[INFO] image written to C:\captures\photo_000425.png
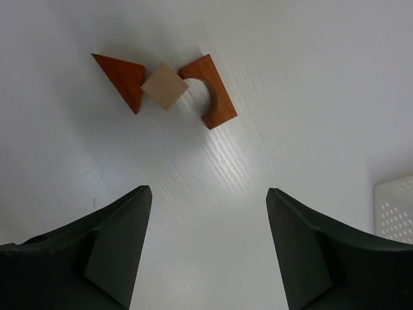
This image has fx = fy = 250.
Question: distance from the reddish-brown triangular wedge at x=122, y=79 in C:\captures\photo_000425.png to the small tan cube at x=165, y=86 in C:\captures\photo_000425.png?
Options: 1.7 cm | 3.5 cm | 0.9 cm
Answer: 3.5 cm

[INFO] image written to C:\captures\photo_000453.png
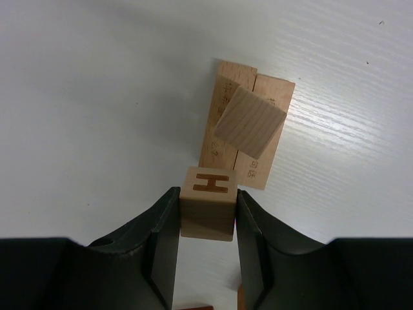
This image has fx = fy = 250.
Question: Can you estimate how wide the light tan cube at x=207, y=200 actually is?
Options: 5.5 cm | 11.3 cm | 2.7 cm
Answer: 2.7 cm

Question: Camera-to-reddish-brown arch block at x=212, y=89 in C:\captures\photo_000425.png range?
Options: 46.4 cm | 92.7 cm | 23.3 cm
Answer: 23.3 cm

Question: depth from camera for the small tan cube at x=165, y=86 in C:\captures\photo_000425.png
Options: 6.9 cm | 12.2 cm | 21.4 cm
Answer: 21.4 cm

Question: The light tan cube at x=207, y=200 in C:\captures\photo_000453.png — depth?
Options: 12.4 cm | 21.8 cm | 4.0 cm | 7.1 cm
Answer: 12.4 cm

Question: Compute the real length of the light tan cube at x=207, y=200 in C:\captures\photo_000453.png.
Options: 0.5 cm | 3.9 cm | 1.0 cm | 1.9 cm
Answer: 3.9 cm

